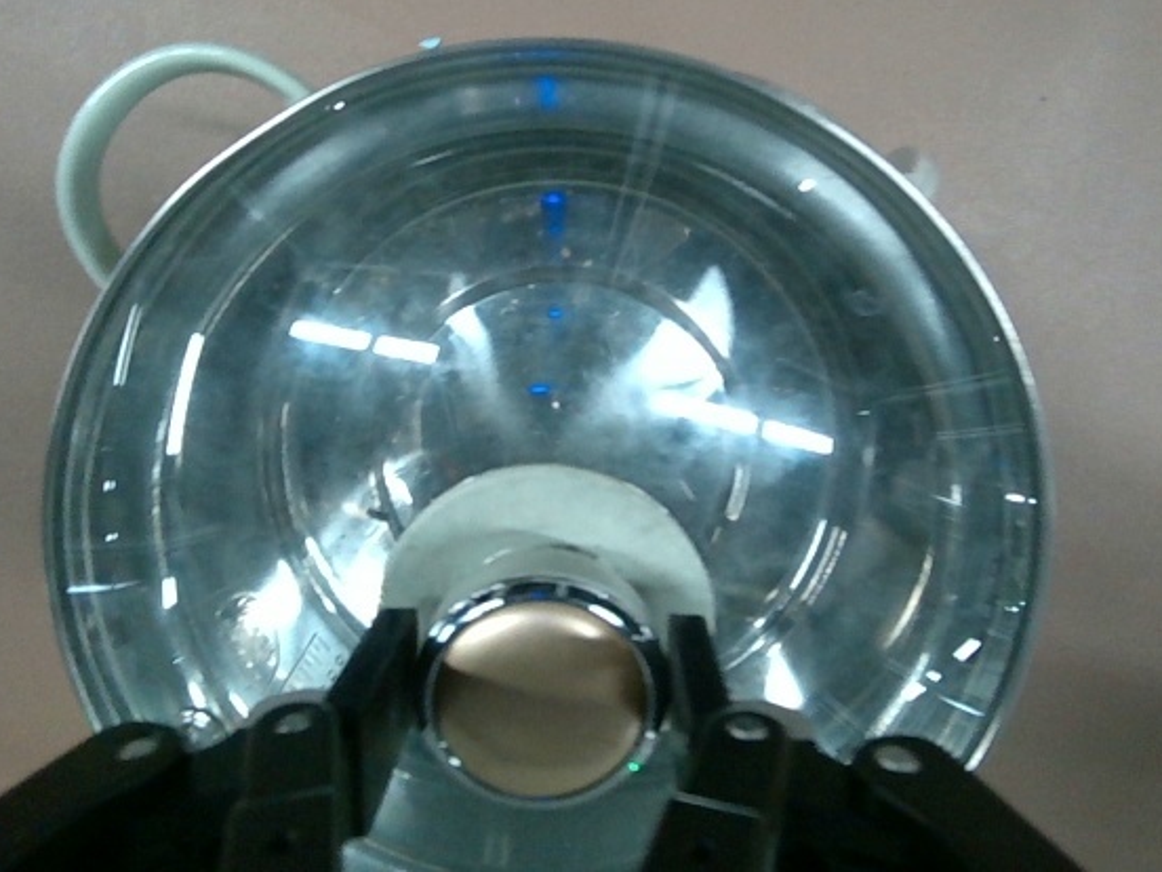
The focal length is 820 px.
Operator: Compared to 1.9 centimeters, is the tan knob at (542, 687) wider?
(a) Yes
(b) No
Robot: (a) Yes
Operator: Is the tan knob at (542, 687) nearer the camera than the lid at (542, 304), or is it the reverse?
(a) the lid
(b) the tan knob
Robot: (b) the tan knob
